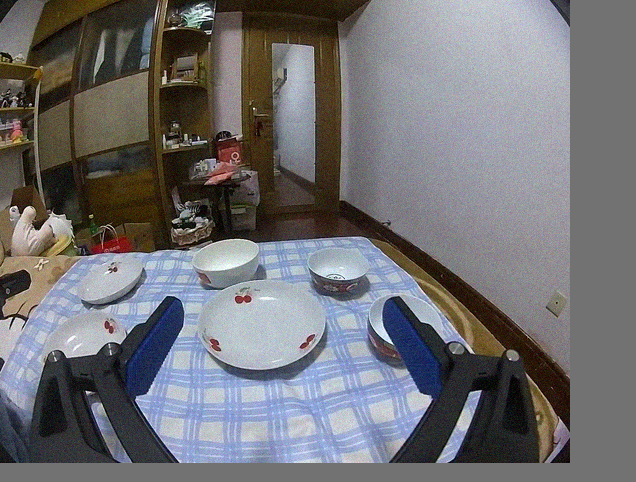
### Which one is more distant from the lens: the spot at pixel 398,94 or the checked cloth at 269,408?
spot at pixel 398,94

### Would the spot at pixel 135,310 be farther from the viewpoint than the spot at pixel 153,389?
yes

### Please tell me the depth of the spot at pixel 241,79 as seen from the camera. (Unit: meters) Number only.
1.723

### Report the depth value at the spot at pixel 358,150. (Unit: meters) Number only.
1.931

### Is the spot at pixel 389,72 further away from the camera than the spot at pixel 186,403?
yes

